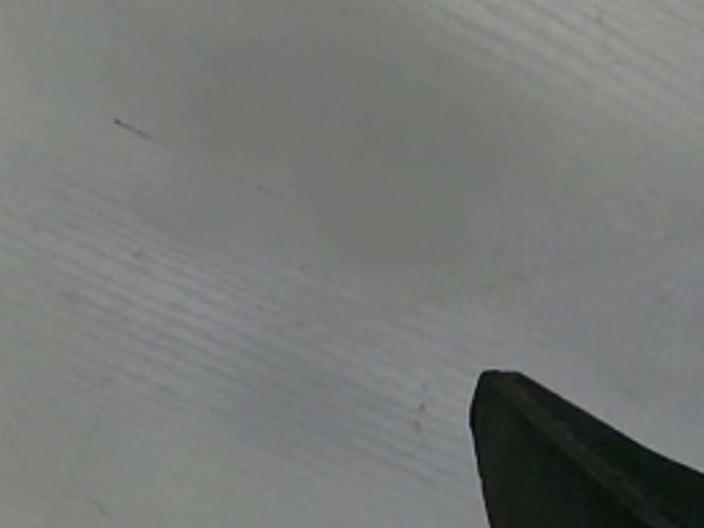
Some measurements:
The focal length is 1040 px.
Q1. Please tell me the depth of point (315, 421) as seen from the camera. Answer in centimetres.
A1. ~25.7 centimetres.

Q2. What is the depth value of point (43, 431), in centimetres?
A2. ~25.6 centimetres.

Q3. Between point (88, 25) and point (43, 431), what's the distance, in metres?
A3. ~0.102 metres.

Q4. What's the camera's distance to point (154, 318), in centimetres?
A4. ~24.9 centimetres.

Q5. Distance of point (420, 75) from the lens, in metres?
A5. ~0.235 metres.

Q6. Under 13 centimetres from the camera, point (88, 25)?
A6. No.

